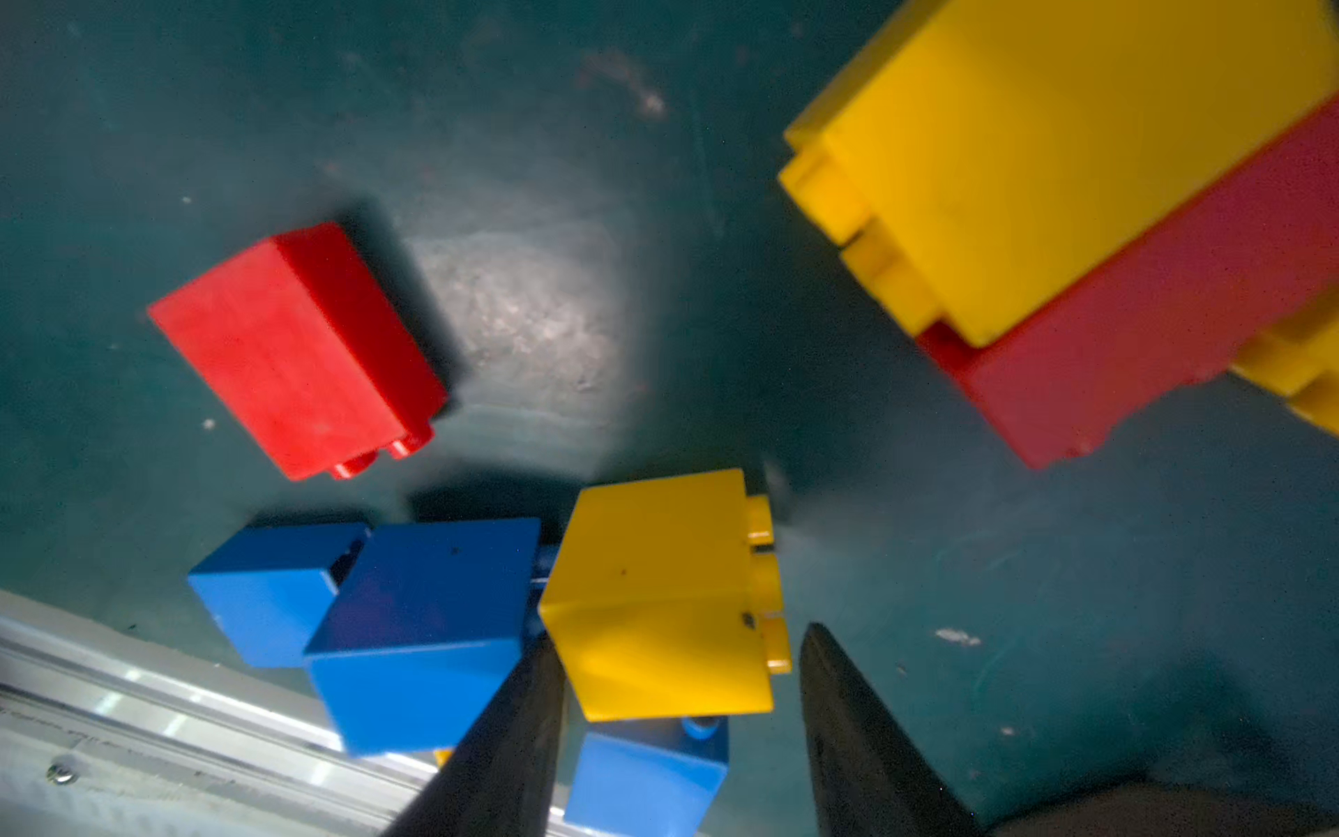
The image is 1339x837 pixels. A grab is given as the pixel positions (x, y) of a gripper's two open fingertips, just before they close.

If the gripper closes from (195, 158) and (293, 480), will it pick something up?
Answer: No

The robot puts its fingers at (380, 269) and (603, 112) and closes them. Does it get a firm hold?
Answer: No

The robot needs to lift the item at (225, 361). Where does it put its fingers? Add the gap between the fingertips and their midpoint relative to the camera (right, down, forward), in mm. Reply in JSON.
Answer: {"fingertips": [[286, 160], [378, 487]], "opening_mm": 66, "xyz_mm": [-69, -8, 97]}

